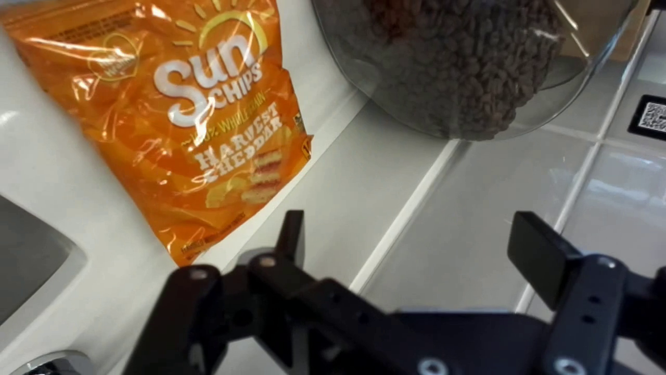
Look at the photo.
the spot at pixel <348, 51> z distance from camera: 12.1 inches
farther target (the spot at pixel <343, 278>, the spot at pixel <535, 238>): The spot at pixel <343, 278>
distance from the spot at pixel <490, 47> to the spot at pixel <148, 64>: 7.9 inches
distance camera to the spot at pixel <490, 47>: 9.6 inches
how much farther the spot at pixel <449, 32> is than the spot at pixel <212, 22>: 1.8 inches
the spot at pixel <148, 64> distance from lens: 7.0 inches
